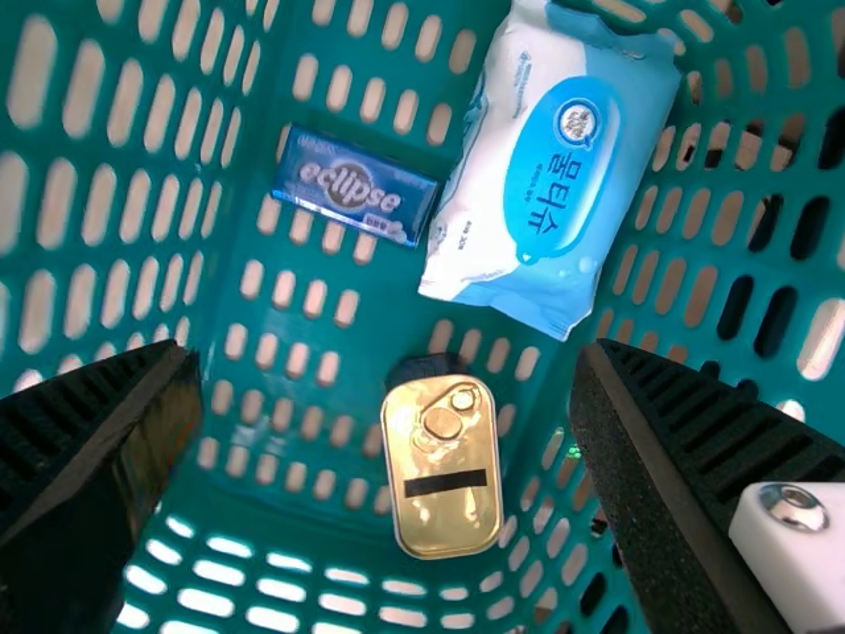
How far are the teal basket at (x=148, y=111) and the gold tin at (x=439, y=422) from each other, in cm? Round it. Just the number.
18
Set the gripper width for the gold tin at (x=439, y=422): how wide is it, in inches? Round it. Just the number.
2
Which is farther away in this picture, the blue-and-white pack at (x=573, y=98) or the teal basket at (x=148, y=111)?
blue-and-white pack
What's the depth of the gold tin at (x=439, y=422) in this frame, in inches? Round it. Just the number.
10
